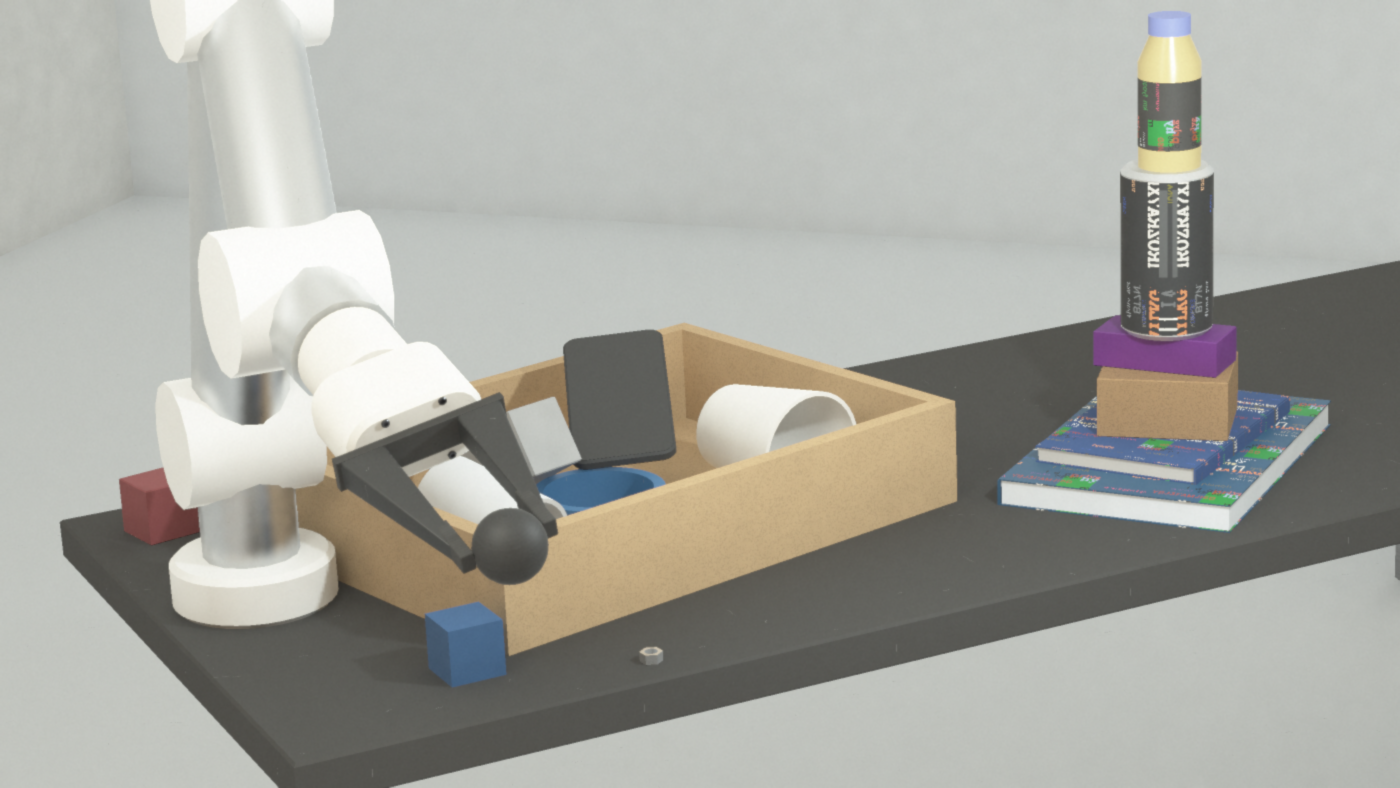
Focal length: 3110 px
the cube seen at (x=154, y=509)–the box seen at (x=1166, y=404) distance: 72 centimetres.
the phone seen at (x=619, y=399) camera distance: 222 centimetres.
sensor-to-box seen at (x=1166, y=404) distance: 223 centimetres.
